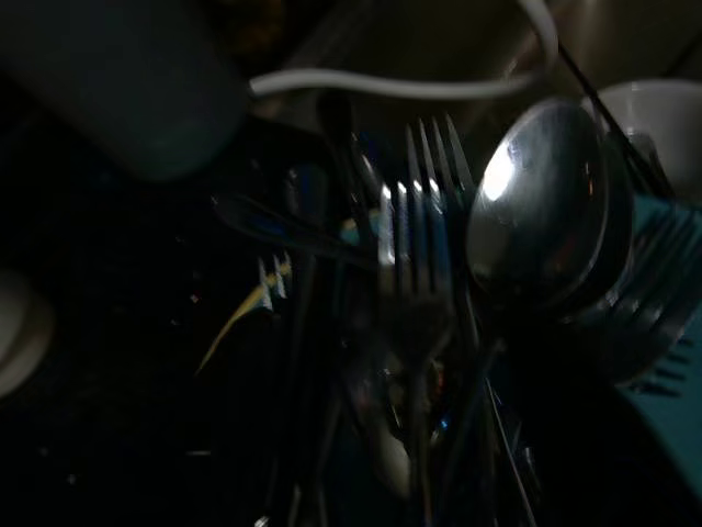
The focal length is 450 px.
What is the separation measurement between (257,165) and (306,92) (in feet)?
0.318

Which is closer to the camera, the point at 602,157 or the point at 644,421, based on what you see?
the point at 644,421

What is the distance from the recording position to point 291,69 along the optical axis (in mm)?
337

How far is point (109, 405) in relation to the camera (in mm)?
217

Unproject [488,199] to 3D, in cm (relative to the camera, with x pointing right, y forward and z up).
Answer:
(3.4, 11.2, 1.6)

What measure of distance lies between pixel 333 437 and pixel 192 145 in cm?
24.7

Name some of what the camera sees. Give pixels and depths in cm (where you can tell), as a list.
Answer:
- spoon (544, 203): 11.0 cm
- fork (417, 257)

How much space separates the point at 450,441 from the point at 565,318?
4.1 cm

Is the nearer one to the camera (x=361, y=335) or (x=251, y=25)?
(x=361, y=335)

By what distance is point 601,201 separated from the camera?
106mm

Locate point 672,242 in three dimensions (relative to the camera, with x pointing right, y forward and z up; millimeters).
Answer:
(81, 113, 5)

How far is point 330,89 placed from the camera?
1.121 ft

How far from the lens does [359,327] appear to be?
10.0cm

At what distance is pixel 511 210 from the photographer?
11.1 centimetres

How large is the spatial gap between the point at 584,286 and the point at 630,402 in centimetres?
2.7

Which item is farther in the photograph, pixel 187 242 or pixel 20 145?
pixel 20 145

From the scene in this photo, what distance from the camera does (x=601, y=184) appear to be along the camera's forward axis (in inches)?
4.20

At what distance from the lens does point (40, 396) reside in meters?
0.236
